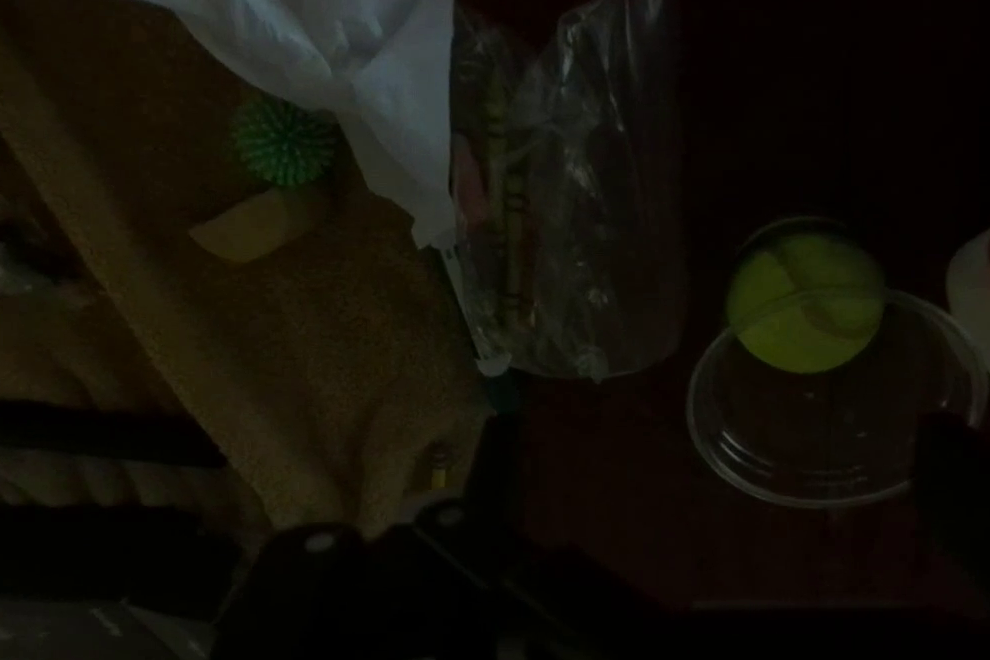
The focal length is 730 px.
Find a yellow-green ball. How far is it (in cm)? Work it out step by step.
Pixel: (812, 334)
Endpoints: (726, 304), (883, 304)
Size in the image = 883 − 726 = 157 px
Real size ≈ 5.8 cm
Distance = focal length × real size ÷ size in the image = 730 × 5.8 ÷ 157 = 27.0 cm
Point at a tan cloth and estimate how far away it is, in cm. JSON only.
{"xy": [305, 344], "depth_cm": 38.1}
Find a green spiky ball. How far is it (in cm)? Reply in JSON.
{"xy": [283, 139], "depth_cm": 29.0}
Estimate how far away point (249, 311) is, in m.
0.373
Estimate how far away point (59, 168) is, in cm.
32.2
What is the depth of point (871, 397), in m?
0.353
